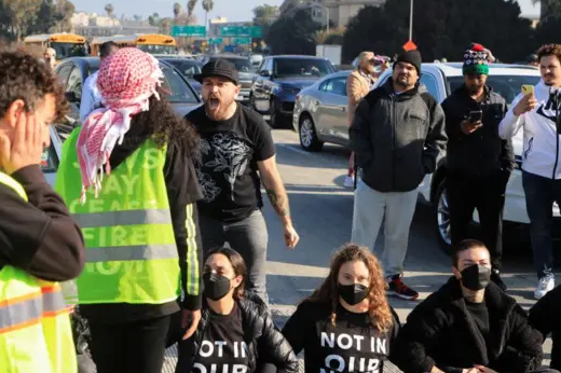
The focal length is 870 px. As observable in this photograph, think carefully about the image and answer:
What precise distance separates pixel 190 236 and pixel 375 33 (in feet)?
202

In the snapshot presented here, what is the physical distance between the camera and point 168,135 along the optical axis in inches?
129

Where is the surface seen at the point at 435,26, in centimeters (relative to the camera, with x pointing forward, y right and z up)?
(5724, 1021, 1056)

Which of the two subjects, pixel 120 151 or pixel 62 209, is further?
pixel 120 151

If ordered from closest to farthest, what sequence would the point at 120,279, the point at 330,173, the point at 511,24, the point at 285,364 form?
the point at 120,279 < the point at 285,364 < the point at 330,173 < the point at 511,24

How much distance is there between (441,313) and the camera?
4599mm

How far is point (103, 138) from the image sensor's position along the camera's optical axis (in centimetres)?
320

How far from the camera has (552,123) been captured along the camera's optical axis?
6.57 meters

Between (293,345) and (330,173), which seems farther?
(330,173)

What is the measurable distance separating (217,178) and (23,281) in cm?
256

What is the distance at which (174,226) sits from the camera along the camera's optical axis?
3322 millimetres

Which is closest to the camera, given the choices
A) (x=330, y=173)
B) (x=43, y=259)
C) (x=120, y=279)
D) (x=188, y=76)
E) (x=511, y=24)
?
(x=43, y=259)

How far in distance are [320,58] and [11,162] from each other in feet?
63.5

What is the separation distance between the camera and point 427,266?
775cm

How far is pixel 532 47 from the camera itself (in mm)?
55416

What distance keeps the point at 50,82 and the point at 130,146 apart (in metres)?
0.80

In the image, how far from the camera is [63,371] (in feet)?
8.17

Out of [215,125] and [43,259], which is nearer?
[43,259]

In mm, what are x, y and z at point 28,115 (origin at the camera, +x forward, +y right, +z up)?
(2364, -680, 191)

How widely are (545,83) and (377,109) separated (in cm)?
132

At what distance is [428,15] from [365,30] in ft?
23.3

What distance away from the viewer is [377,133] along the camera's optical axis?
6535mm

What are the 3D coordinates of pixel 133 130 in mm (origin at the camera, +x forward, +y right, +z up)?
(3260, -550, 207)
